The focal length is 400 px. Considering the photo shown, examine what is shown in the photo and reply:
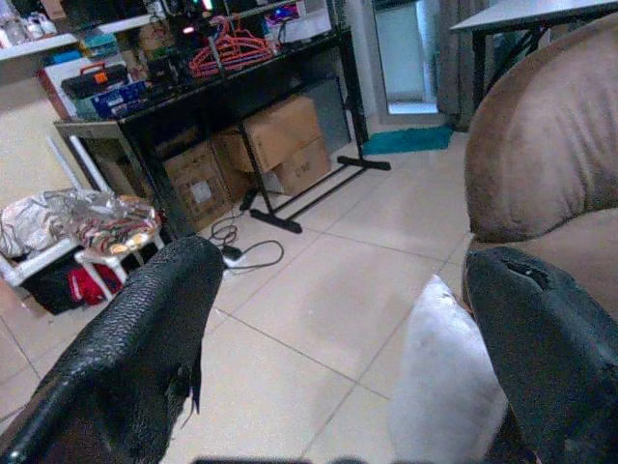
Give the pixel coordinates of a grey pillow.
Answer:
[446,383]

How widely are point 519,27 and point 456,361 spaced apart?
33.94 inches

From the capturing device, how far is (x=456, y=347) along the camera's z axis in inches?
25.45

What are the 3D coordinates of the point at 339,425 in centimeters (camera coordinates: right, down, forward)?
(6.3, 47.2, 95.8)

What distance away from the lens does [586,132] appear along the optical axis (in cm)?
76.8

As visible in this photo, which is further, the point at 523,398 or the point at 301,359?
the point at 301,359

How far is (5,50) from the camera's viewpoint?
59.88 inches

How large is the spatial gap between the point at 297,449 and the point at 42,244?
4.408 ft

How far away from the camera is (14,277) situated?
4.961 ft

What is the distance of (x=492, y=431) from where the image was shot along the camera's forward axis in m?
0.661

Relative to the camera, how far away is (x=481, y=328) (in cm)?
9.9

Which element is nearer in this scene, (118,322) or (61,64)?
(118,322)

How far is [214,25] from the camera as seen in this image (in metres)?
1.443

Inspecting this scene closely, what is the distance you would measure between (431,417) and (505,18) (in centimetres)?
98.1

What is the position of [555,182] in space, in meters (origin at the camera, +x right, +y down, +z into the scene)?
(0.482, -0.101, 0.776)

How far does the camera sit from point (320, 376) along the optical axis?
1091 millimetres

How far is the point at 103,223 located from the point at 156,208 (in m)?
0.213
